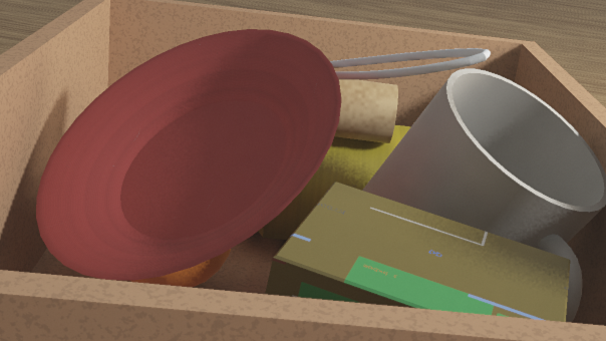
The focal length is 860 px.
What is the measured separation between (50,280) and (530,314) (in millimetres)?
153

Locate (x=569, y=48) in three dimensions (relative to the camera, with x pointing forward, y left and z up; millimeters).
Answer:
(1212, -380, 174)

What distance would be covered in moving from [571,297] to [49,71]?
283mm

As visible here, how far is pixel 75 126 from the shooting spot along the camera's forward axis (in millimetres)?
435

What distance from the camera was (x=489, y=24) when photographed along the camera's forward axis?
132.2 cm

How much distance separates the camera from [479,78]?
16.26 inches

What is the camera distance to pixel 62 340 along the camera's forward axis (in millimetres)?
218

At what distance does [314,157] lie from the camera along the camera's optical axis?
1.177 ft

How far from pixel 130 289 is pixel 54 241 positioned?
17.4 cm

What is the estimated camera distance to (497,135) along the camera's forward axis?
0.438 metres

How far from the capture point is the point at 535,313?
285 millimetres

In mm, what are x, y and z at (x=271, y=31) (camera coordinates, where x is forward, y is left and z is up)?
(427, 16, 69)

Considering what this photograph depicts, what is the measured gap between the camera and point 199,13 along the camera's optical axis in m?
0.578

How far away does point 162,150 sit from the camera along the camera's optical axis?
425 mm

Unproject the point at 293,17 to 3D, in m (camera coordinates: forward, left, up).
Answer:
(0.577, 0.006, 0.102)
